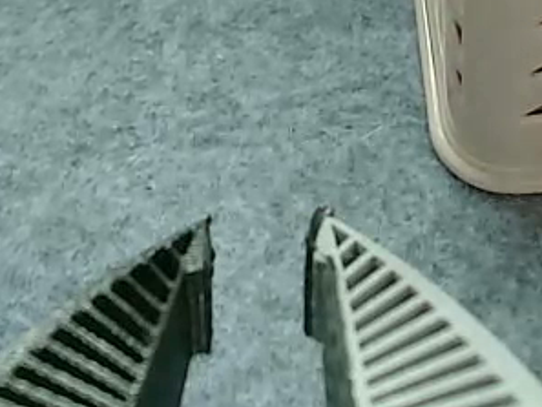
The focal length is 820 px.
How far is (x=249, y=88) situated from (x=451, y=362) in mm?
133

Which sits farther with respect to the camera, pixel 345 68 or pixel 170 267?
pixel 345 68

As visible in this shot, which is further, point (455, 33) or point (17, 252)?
point (17, 252)

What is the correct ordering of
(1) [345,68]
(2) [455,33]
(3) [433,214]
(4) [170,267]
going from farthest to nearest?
(1) [345,68] → (3) [433,214] → (2) [455,33] → (4) [170,267]

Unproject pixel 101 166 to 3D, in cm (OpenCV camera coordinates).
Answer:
(-4.5, -1.0, 21.7)

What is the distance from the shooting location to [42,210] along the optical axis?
214 mm

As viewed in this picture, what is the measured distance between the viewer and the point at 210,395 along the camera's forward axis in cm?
18.5

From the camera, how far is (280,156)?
209 mm

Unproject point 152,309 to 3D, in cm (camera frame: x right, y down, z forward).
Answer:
(-1.6, 1.4, 11.2)

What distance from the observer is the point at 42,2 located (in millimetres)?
247

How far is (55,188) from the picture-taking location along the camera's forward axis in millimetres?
216

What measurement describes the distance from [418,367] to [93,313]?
0.135 feet

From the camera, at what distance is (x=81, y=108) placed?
226 millimetres

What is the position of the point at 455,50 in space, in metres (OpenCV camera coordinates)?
(0.038, -0.031, 0.167)

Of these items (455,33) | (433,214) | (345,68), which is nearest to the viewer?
(455,33)

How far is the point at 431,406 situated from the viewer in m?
0.092

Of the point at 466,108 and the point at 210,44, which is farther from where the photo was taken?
the point at 210,44

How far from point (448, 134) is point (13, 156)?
11.5 centimetres

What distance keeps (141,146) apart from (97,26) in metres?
0.046

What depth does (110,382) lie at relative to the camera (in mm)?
97

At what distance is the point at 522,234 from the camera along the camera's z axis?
18.9 cm

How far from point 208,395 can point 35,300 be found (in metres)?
0.050

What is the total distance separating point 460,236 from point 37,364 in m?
0.118
